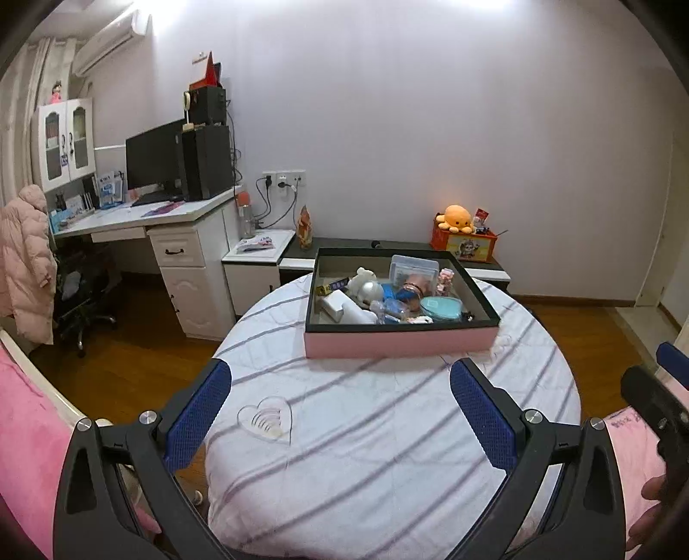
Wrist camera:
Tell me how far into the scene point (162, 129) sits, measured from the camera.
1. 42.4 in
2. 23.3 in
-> 1
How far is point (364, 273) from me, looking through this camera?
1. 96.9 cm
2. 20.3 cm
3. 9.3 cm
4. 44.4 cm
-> 4
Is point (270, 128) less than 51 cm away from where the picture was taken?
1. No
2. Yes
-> 1
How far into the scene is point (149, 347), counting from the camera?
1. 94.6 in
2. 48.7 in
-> 2
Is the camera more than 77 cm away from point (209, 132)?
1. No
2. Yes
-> 2
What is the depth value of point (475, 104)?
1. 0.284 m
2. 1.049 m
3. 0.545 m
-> 2
